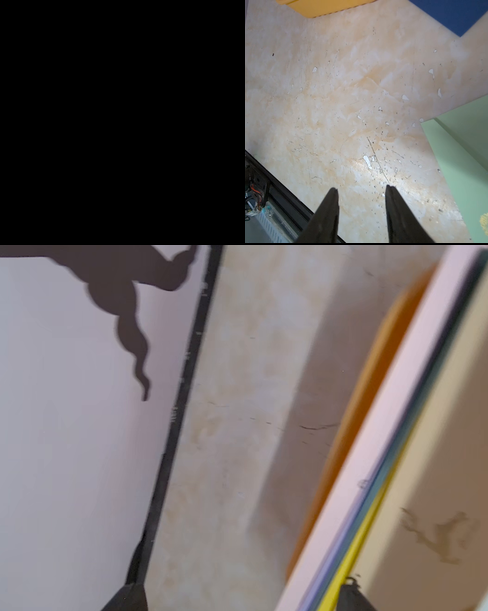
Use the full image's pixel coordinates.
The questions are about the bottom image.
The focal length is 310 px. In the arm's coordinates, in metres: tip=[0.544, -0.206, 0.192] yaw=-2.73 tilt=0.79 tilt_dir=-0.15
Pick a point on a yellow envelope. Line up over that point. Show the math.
Yellow envelope: pixel (326, 610)
Where the gripper would land: (349, 514)
Offset right in the picture ≈ -0.013 m
Offset up in the picture ≈ -0.058 m
Picture right, in the arm's axes = (cos(yaw), sin(yaw)) = (cos(-2.73), sin(-2.73)) = (-0.916, -0.400)
Picture up, in the arm's axes = (-sin(yaw), cos(yaw)) = (0.400, -0.916)
Move = offset right × picture right + offset up × picture up = -0.013 × (-0.916, -0.400) + (-0.058) × (0.400, -0.916) = (-0.011, 0.058) m
Target = tip + move = (0.544, -0.206) + (-0.011, 0.058) = (0.533, -0.148) m
Distance to move = √((-0.011)² + 0.058²) = 0.059 m
Lined up to begin with (within 0.02 m)? 0.059 ≥ 0.02, so no
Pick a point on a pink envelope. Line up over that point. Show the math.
Pink envelope: pixel (385, 432)
Where the gripper would land: (349, 514)
Offset right in the picture ≈ 0.017 m
Offset up in the picture ≈ 0.043 m
Picture right, in the arm's axes = (cos(yaw), sin(yaw)) = (cos(-2.73), sin(-2.73)) = (-0.916, -0.400)
Picture up, in the arm's axes = (-sin(yaw), cos(yaw)) = (0.400, -0.916)
Move = offset right × picture right + offset up × picture up = 0.017 × (-0.916, -0.400) + 0.043 × (0.400, -0.916) = (0.002, -0.046) m
Target = tip + move = (0.544, -0.206) + (0.002, -0.046) = (0.546, -0.252) m
Distance to move = √(0.002² + (-0.046)²) = 0.046 m
Lined up to begin with (within 0.02 m)? 0.046 ≥ 0.02, so no
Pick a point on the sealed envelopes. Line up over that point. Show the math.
Sealed envelopes: pixel (457, 475)
Where the gripper would land: (349, 514)
Offset right in the picture ≈ 0.047 m
Offset up in the picture ≈ 0.028 m
Picture right, in the arm's axes = (cos(yaw), sin(yaw)) = (cos(-2.73), sin(-2.73)) = (-0.916, -0.400)
Picture up, in the arm's axes = (-sin(yaw), cos(yaw)) = (0.400, -0.916)
Move = offset right × picture right + offset up × picture up = 0.047 × (-0.916, -0.400) + 0.028 × (0.400, -0.916) = (-0.032, -0.044) m
Target = tip + move = (0.544, -0.206) + (-0.032, -0.044) = (0.512, -0.250) m
Distance to move = √((-0.032)² + (-0.044)²) = 0.054 m
Lined up to begin with (within 0.02 m)? 0.054 ≥ 0.02, so no
